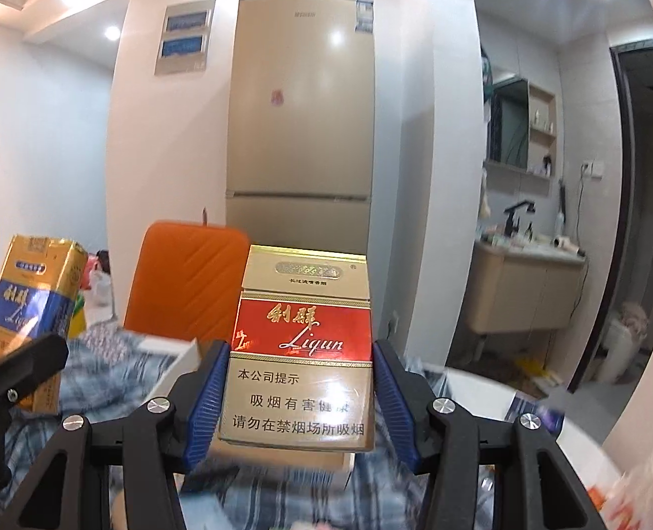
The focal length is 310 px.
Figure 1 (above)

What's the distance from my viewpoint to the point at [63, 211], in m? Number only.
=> 2.25
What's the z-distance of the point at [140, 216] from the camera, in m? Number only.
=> 1.52
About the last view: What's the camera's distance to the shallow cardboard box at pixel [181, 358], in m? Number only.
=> 0.38
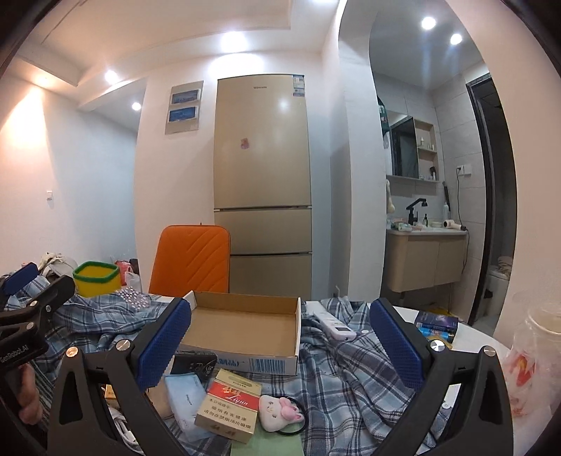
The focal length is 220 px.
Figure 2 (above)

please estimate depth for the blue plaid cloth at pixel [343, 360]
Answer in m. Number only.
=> 0.27
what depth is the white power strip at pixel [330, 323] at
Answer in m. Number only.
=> 0.36
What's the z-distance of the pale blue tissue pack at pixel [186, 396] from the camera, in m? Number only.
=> 0.17
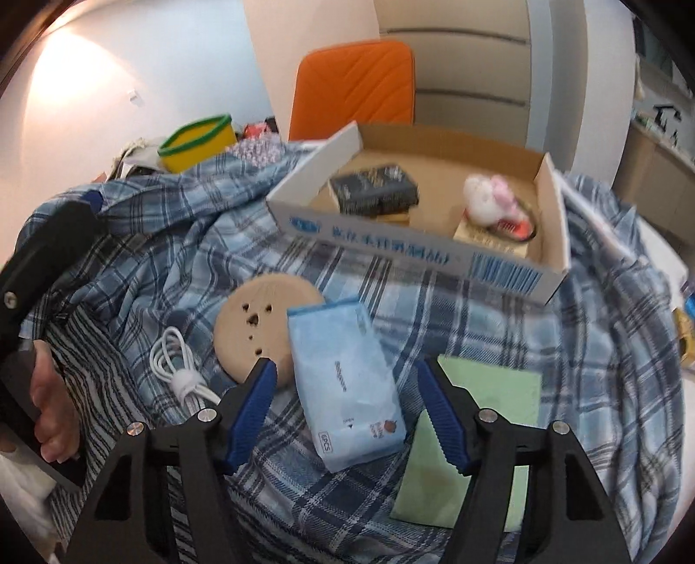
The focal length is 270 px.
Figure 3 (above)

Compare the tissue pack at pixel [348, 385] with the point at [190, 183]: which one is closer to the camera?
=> tissue pack at pixel [348, 385]
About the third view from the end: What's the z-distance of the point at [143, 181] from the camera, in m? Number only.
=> 1.47
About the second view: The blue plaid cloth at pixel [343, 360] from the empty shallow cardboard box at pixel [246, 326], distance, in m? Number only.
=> 0.20
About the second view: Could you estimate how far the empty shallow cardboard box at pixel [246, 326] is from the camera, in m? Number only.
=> 0.39
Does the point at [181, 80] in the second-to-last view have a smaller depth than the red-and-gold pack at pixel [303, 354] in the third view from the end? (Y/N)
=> N.
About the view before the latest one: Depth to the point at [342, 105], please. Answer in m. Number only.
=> 1.18
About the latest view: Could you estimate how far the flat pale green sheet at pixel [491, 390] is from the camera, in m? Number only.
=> 0.13
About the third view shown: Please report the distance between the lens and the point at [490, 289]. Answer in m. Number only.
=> 0.17
